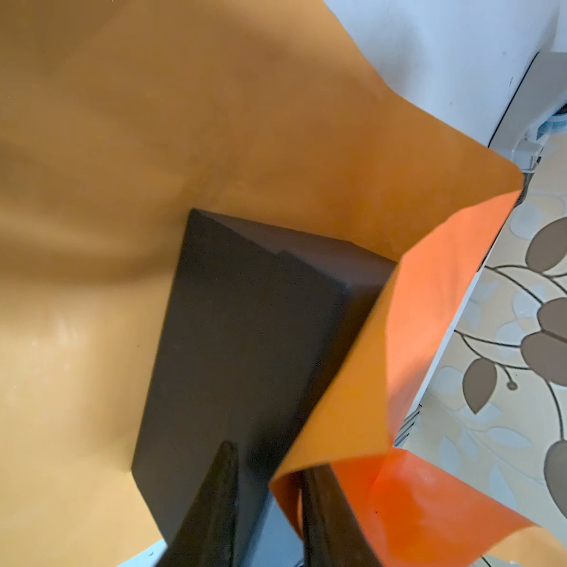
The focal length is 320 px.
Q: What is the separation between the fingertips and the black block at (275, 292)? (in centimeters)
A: Around 4.8 centimeters.
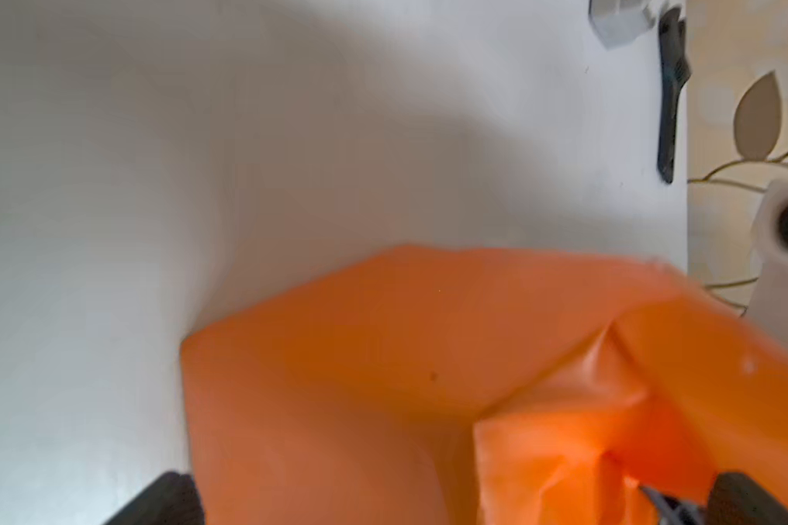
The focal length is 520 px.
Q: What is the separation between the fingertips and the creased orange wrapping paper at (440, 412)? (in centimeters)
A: Around 2.4 centimeters.
